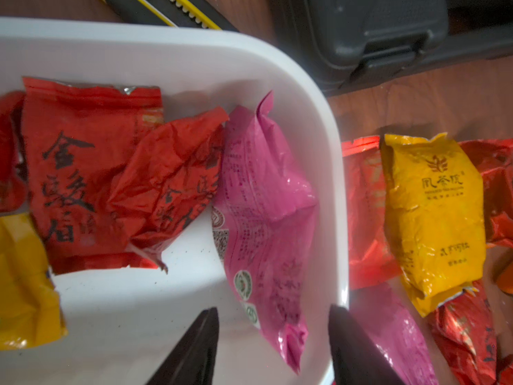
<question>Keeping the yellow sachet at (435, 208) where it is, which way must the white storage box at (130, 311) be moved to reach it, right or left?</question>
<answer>right</answer>
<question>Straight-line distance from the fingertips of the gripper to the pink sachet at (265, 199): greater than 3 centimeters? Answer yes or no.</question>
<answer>yes</answer>
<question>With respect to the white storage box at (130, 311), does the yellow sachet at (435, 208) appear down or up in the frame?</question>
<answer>up</answer>
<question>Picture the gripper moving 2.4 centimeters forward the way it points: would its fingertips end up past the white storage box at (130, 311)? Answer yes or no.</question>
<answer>no</answer>
